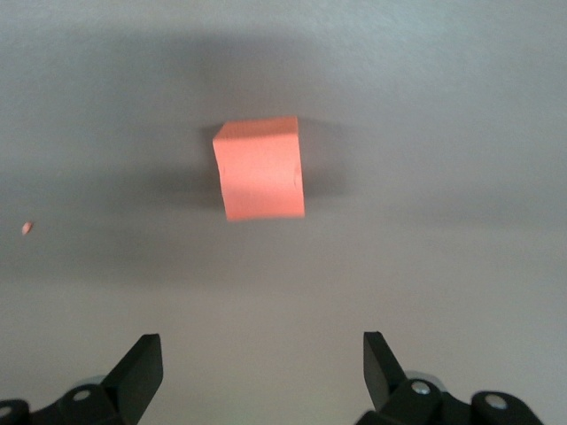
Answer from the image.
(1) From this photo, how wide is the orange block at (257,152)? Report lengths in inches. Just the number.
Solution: 2.3
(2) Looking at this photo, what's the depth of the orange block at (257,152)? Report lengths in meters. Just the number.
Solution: 0.244
